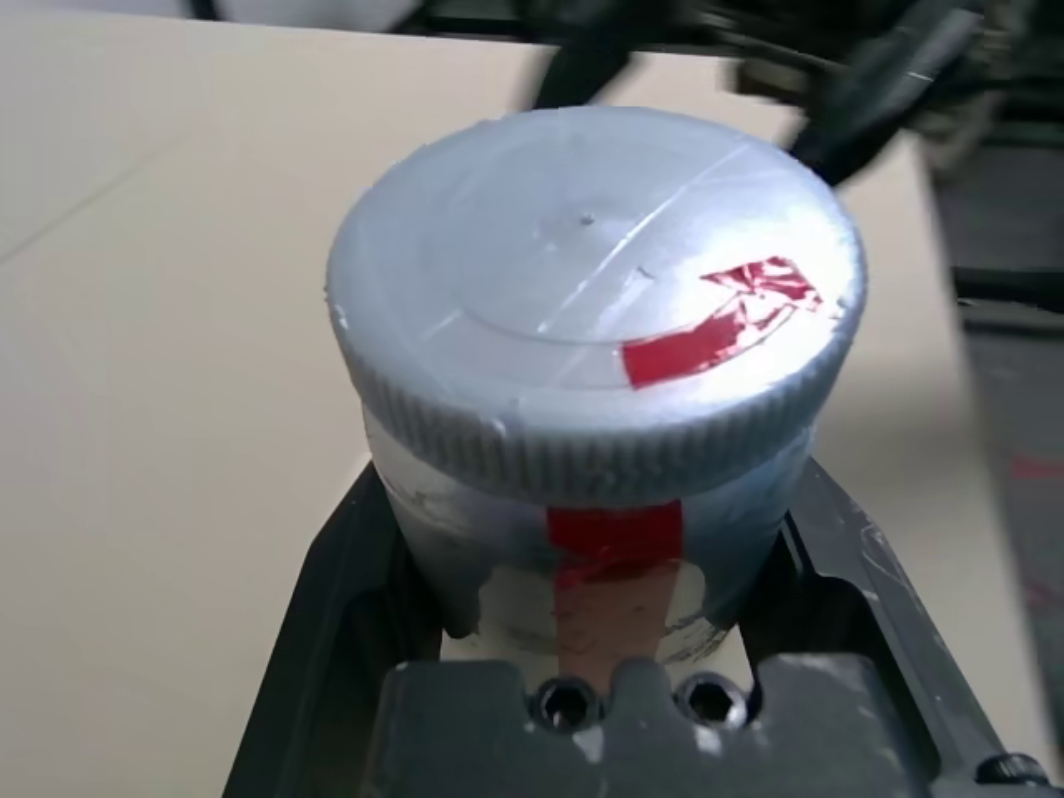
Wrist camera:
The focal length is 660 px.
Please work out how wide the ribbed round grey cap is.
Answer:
Something like 5.2 cm.
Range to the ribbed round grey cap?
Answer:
6.3 cm, roughly.
